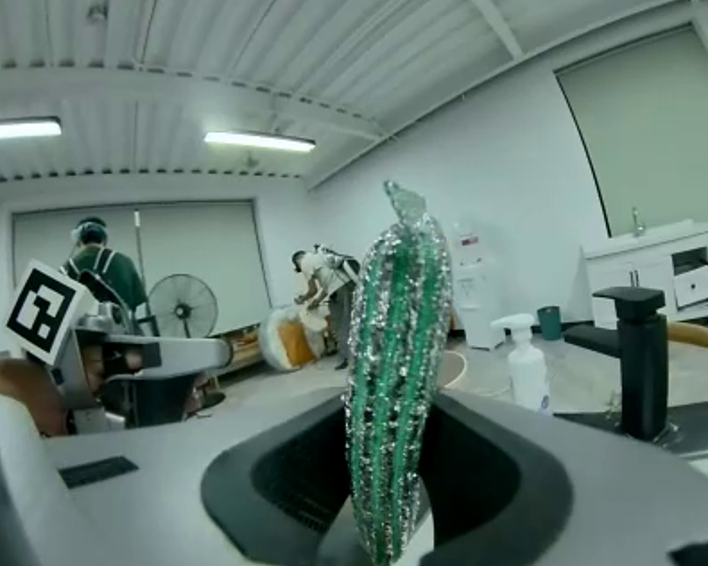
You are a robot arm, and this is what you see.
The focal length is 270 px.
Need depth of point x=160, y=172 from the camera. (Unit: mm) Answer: 3266
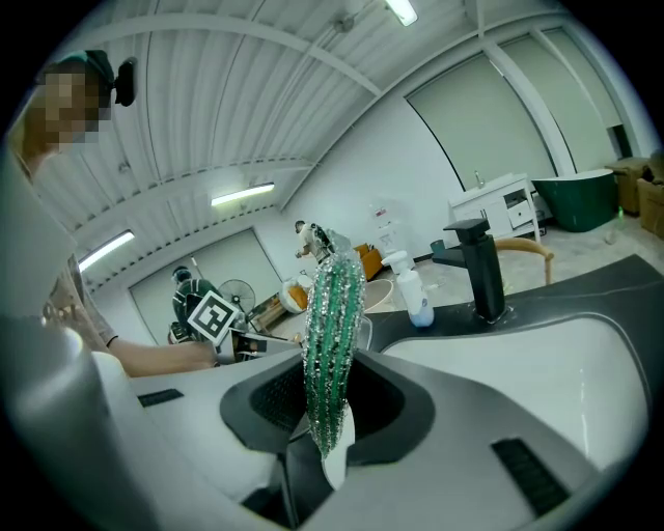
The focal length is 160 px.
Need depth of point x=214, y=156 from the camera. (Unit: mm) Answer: 1554
